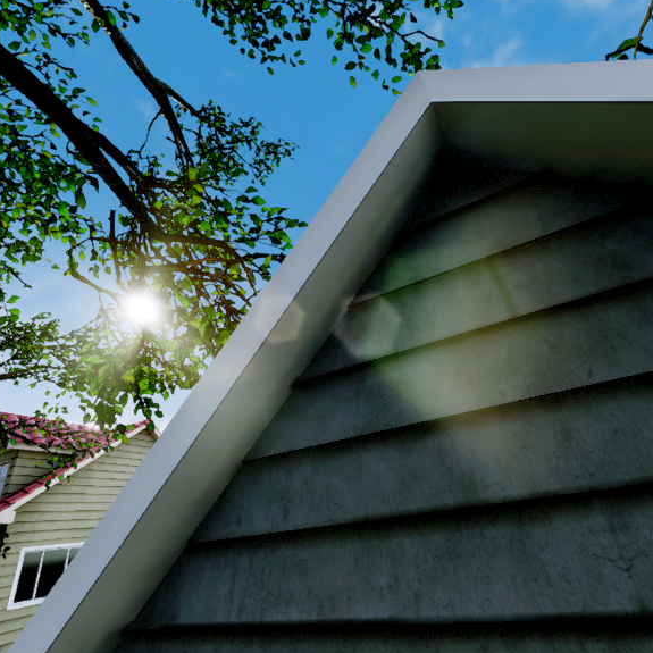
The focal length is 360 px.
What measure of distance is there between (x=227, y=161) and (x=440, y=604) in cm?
1222

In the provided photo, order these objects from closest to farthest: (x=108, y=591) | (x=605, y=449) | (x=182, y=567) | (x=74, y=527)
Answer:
(x=605, y=449)
(x=108, y=591)
(x=182, y=567)
(x=74, y=527)

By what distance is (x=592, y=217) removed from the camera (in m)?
1.18

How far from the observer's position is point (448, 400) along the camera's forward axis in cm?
116

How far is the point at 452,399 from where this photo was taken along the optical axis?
115 cm

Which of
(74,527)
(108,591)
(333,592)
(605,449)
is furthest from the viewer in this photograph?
(74,527)

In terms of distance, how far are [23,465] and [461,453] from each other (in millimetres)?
14375

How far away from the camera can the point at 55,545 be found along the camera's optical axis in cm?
1070

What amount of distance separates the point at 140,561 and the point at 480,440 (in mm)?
1195

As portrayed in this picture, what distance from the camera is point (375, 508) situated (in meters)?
1.13

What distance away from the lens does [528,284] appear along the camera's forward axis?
1189mm

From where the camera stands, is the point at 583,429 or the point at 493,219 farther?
the point at 493,219

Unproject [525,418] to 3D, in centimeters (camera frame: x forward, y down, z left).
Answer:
(106, 26, -57)

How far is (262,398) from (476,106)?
124 centimetres

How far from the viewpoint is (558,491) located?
3.13ft

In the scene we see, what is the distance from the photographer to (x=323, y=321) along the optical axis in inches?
54.7

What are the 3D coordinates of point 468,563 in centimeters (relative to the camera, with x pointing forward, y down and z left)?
(98, 63, -37)

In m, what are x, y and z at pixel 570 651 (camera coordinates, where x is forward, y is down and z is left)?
(0.85, 0.73, -0.55)

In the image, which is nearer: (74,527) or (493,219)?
(493,219)

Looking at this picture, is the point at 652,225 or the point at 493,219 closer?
the point at 652,225

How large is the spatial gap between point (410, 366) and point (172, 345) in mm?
3849

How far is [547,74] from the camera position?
1106mm

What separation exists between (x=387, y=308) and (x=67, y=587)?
4.68ft
